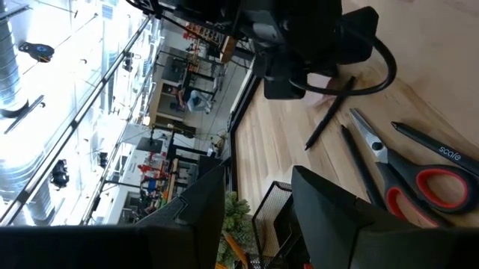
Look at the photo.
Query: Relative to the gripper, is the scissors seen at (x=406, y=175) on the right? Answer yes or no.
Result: yes
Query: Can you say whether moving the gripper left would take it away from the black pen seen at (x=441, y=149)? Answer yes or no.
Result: yes
